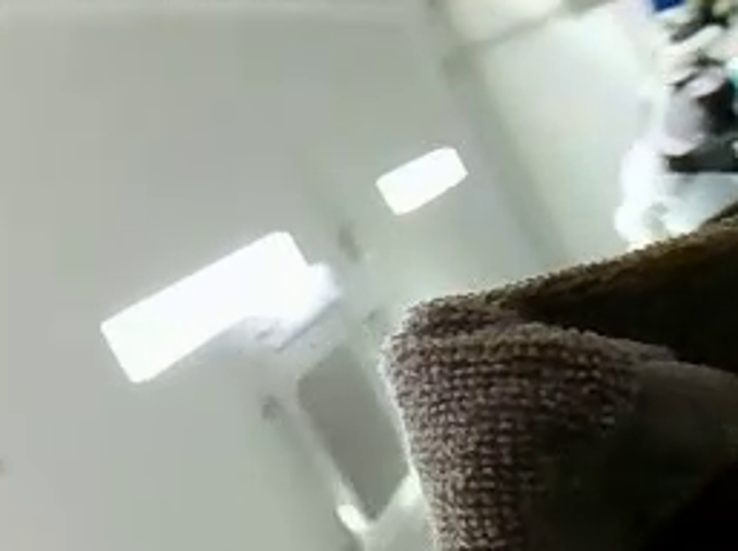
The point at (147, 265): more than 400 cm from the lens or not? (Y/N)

N

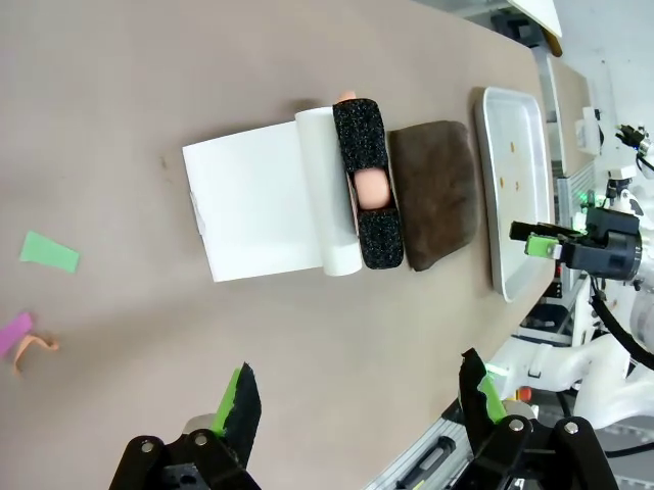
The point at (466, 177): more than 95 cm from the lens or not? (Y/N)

N

